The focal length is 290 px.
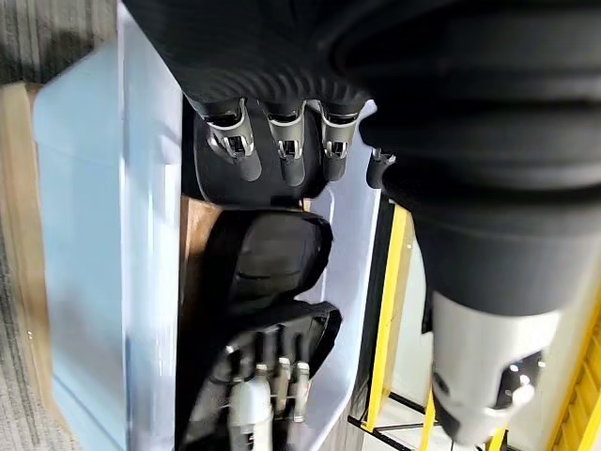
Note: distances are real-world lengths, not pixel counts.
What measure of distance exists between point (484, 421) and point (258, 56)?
4.01 inches

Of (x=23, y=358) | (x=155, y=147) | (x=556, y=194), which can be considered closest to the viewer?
(x=556, y=194)

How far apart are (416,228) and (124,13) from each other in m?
0.187

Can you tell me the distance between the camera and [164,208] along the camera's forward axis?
179mm

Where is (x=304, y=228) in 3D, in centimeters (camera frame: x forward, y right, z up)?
(39.0, -0.3, 1.8)

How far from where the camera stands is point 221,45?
2.78 inches

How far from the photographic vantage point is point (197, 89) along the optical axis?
9.4cm

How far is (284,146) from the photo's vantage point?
0.518ft

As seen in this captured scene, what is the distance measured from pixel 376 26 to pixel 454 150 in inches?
1.02

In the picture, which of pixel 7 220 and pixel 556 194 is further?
pixel 7 220

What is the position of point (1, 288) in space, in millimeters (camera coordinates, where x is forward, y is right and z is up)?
(425, -445, -67)

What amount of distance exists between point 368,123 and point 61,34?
1.824 feet

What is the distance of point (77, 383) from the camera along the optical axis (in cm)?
31.9

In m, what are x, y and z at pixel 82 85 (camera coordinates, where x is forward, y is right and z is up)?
(0.237, -0.181, 0.126)

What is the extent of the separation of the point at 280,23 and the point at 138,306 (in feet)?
0.593

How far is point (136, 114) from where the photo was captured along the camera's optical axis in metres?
0.165

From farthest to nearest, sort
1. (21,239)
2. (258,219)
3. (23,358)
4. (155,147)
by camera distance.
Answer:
1. (23,358)
2. (21,239)
3. (258,219)
4. (155,147)

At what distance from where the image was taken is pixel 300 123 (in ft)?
0.483

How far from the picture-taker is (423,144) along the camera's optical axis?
54 mm

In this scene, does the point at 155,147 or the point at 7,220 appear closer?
the point at 155,147

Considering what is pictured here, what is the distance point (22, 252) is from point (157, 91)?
14.26 inches

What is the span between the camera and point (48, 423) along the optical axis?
0.506 m
